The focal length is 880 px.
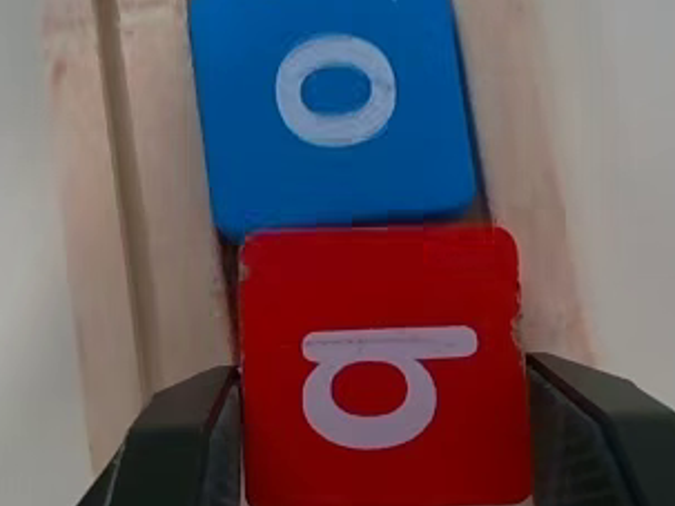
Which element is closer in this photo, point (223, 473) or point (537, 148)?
point (223, 473)

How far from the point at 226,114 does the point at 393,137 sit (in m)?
0.021

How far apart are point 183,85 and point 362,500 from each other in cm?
5.9

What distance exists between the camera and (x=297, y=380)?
9.5 cm

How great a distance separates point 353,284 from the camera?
97 mm

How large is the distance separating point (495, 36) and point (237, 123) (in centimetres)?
3.6

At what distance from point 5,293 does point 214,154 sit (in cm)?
3.4

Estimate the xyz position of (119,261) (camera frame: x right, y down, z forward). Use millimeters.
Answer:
(-28, 1, 114)

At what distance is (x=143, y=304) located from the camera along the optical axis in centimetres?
11.4

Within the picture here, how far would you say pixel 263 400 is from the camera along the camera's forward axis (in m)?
0.094

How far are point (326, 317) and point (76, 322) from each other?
0.121ft

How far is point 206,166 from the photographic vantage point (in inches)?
4.42

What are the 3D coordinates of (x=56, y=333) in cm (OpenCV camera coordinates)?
(-3.7, 1.1, 11.4)

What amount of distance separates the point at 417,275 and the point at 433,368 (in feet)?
0.034

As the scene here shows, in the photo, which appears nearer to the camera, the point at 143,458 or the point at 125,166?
the point at 143,458

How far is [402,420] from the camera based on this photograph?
0.308 ft

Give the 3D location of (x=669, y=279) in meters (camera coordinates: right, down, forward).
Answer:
(0.042, 0.003, 0.111)

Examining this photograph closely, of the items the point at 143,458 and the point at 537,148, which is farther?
the point at 537,148

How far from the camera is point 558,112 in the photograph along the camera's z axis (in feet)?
0.376

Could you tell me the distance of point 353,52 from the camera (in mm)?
112

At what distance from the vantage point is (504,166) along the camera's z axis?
11.4 cm
